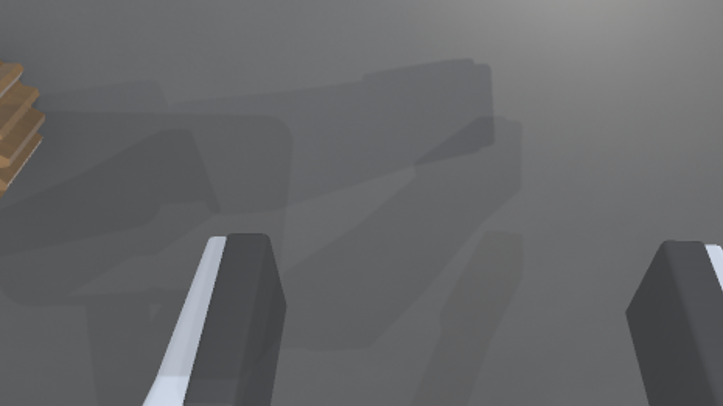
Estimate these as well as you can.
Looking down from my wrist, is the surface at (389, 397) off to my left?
Yes
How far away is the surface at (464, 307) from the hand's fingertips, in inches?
3.2 in
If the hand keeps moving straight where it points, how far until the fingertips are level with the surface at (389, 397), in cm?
2.4 cm
